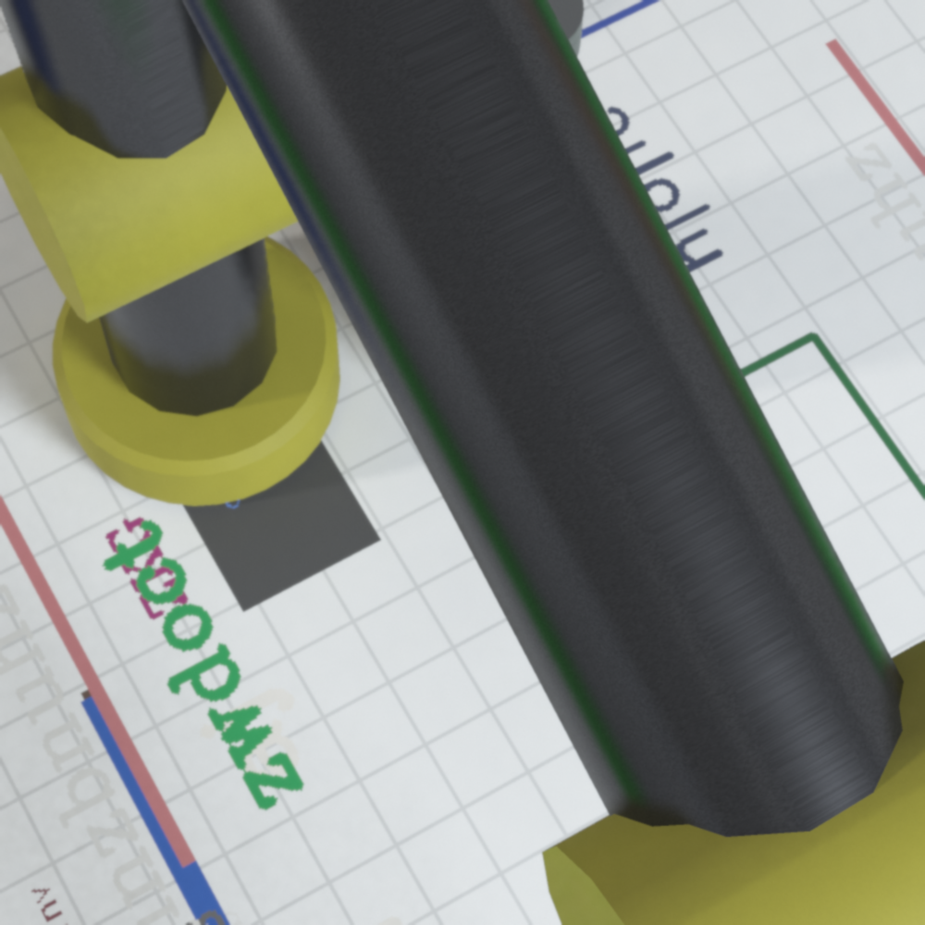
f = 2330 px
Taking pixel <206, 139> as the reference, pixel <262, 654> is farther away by 14.4cm.
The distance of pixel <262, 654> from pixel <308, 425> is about 8.3cm.
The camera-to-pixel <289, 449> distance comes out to 82.8cm.
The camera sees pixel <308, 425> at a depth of 82.7cm.
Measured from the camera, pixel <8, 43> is 92.4cm away.
